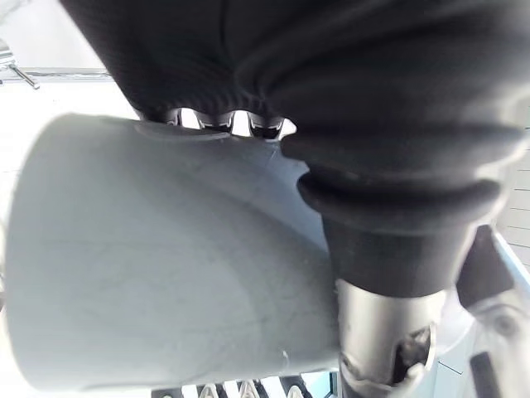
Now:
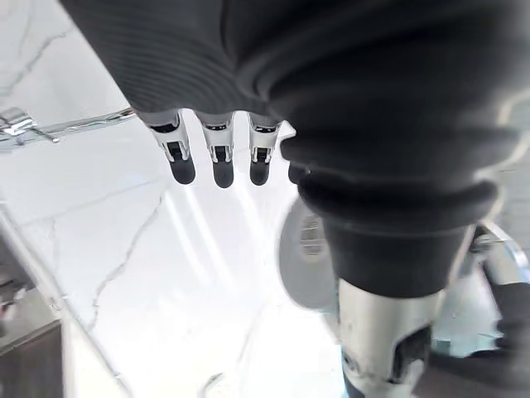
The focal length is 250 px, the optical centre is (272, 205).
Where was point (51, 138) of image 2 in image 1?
[32, 84]
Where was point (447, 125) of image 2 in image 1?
on the gripper
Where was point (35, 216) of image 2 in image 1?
out of view
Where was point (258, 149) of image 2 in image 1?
moved
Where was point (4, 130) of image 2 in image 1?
out of view
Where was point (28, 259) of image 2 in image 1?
out of view
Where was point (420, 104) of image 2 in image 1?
on the gripper
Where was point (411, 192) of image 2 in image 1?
on the gripper
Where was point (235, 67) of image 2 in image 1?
on the gripper
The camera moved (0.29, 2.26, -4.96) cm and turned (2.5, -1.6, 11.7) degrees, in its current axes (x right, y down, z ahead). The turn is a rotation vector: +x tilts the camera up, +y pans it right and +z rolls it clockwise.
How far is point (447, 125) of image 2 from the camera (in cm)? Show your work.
In image 1: it moves with the camera, so can't triangulate
Estimated depth ≈ 4.7 cm
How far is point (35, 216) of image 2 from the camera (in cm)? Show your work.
In image 1: out of view, so can't triangulate
Estimated depth ≈ 46.1 cm
